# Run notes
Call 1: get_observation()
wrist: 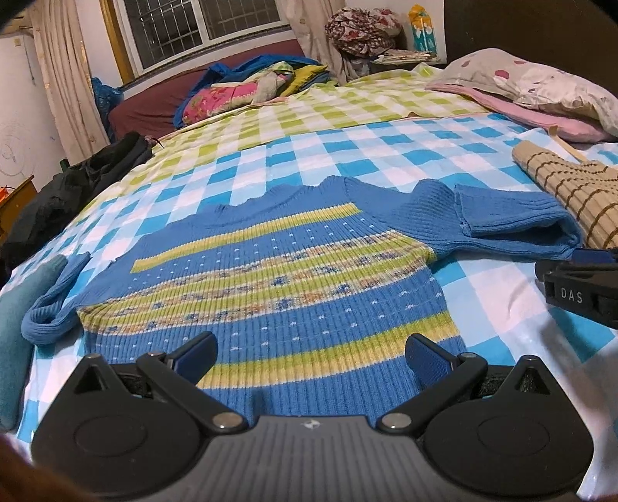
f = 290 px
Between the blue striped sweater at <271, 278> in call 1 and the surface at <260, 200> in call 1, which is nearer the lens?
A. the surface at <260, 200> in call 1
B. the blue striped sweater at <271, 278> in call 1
B
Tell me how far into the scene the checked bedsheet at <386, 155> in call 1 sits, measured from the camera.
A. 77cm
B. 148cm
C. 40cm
C
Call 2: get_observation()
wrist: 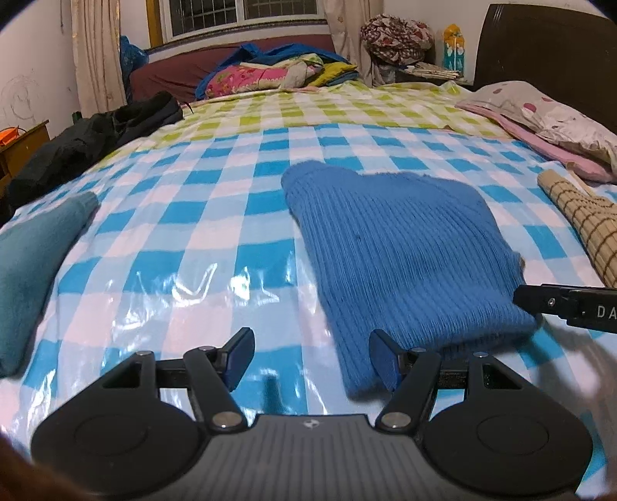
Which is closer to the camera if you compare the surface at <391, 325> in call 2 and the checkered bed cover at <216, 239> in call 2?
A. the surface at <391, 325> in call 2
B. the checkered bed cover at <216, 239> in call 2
A
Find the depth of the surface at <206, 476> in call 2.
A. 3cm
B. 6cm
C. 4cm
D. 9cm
C
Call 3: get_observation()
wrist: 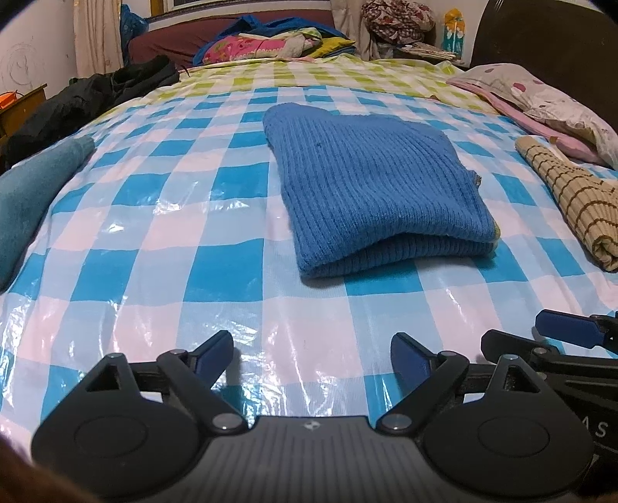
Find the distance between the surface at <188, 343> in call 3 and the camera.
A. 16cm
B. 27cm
A
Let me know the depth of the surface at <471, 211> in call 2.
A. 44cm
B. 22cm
B
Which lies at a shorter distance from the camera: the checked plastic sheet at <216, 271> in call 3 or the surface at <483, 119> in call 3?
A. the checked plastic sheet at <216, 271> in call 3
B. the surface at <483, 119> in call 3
A
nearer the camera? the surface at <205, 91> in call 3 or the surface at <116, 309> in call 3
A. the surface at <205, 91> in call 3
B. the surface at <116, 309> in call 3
B
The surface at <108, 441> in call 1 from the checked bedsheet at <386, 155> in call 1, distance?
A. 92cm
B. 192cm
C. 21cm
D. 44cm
D
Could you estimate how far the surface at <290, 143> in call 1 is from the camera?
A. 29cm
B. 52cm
B
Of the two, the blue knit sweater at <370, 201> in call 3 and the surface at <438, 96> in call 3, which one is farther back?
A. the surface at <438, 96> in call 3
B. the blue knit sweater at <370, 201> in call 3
A
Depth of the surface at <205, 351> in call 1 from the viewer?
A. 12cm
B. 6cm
A
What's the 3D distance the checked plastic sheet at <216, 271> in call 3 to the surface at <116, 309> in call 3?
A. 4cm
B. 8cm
B
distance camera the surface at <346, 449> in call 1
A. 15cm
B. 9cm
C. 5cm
C
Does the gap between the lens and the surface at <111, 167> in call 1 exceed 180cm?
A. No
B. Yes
A
